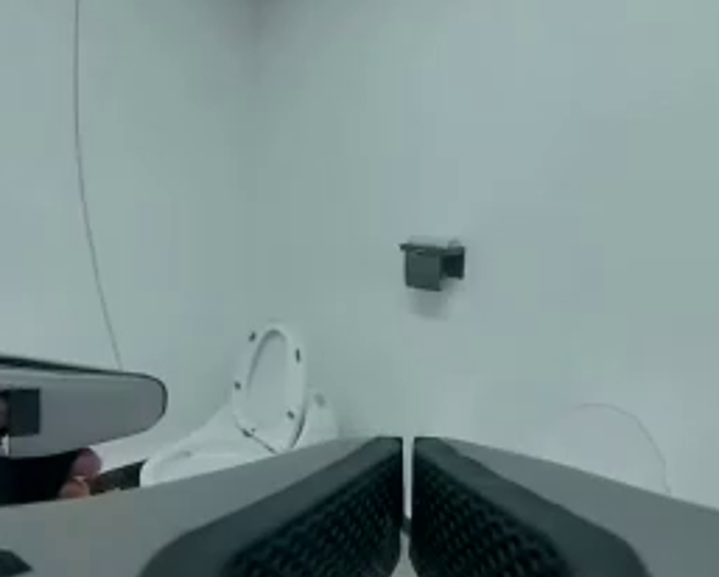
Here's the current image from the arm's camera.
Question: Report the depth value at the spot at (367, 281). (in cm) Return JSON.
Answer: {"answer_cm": 149.8}

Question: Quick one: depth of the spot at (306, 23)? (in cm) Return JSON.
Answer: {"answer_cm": 160.2}

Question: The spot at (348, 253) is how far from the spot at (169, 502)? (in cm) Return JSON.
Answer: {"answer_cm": 148.1}

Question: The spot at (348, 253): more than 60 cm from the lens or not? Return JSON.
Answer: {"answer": true}

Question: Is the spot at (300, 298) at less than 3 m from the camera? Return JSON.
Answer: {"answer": true}

